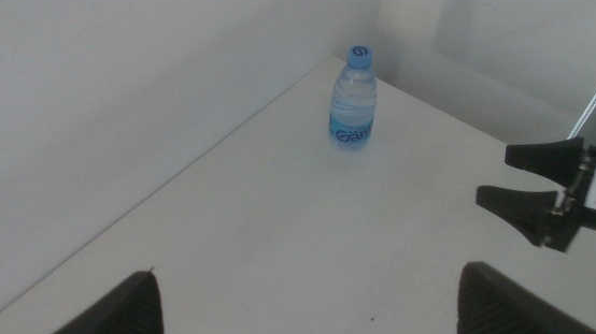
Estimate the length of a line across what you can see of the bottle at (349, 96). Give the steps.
Physical size: about 6.2 cm
Edge pixels: (332, 94), (376, 100)
Size in pixels = sqrt((376 - 332)^2 + (100 - 94)^2) = 44 px
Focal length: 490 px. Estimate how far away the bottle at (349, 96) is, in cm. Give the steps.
Distance = focal length * physical size / size in pixels = 490 * 6.2 / 44 = 69.0 cm
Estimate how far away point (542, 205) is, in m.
0.423
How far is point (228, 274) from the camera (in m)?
0.615
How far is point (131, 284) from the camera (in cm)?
10.7
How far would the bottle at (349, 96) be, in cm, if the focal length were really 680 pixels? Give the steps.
Distance = focal length * physical size / size in pixels = 680 * 6.2 / 44 = 95.8 cm
